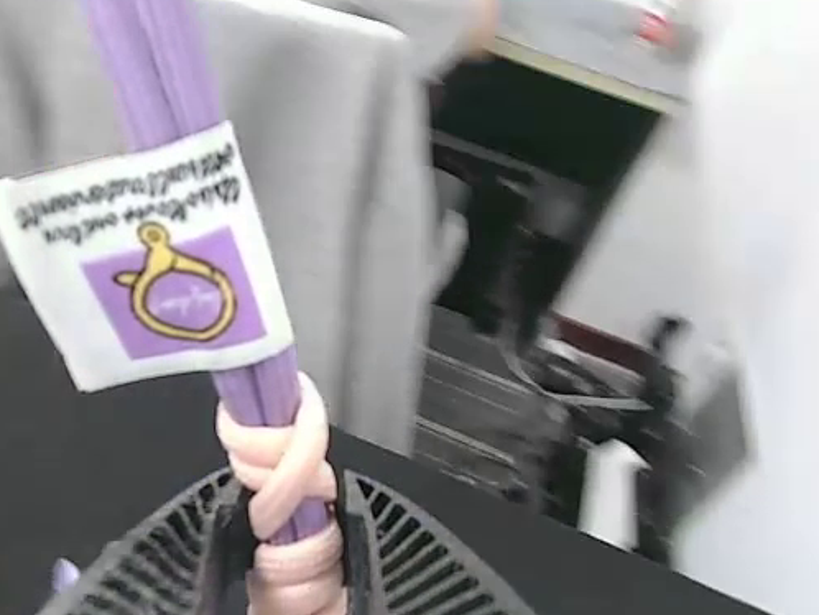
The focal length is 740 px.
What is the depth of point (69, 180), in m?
0.09
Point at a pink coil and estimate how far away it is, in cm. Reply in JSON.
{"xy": [296, 596], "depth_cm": 12.7}
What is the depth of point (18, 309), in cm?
57.6
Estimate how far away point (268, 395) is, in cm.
11.2
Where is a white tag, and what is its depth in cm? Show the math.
Pixel: (140, 254)
Opposite edges: (30, 296), (263, 237)
Apparent size = sqrt((263 - 30)^2 + (296 - 237)^2) = 240 px
Actual size ≈ 3.1 cm
Distance = focal length * actual size / apparent size = 740 * 3.1 / 240 = 9.6 cm
